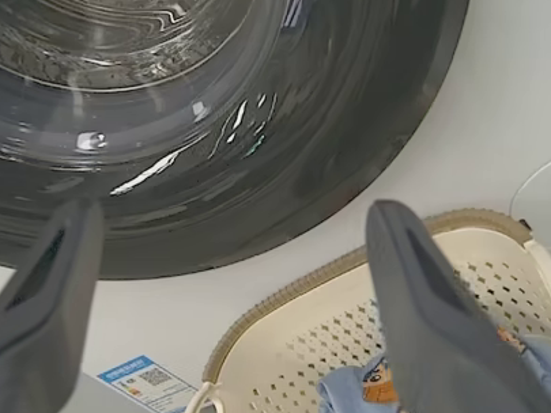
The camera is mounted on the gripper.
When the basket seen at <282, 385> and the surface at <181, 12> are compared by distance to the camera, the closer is the surface at <181, 12>.
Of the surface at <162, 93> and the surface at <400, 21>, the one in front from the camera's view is the surface at <400, 21>.
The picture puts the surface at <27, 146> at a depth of 445 mm.
